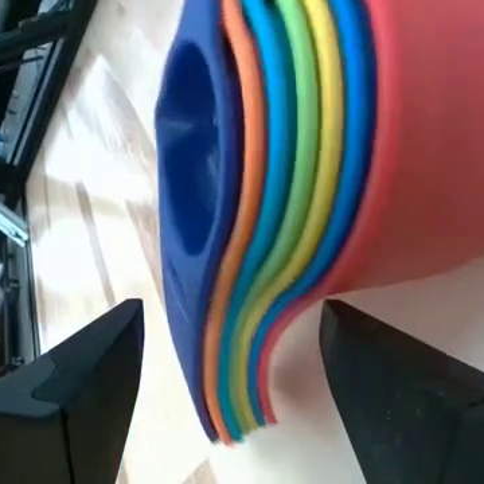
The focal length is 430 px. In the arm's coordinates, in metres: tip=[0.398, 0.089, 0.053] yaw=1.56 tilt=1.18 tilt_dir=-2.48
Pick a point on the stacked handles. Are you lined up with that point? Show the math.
Stacked handles: pixel (230, 390)
Where the gripper would land if lowered straight down: (235, 319)
Error right in the picture ≈ -0.008 m
Error up in the picture ≈ -0.016 m
Picture right, in the arm's axes = (cos(yaw), sin(yaw)) = (cos(1.56), sin(1.56)) = (0.011, 1.000)
Picture up, in the arm's axes = (-sin(yaw), cos(yaw)) = (-1.000, 0.011)
Move = error right * picture right + error up * picture up = -0.008 * (0.011, 1.000) + (-0.016) * (-1.000, 0.011) = (0.016, -0.008) m
Goal = tip + move = (0.398, 0.089) + (0.016, -0.008) = (0.414, 0.081) m
Distance to move = sqrt(0.016^2 + (-0.008)^2) = 0.018 m
Lined up (within 0.02 m)? 0.018 < 0.02, so yes
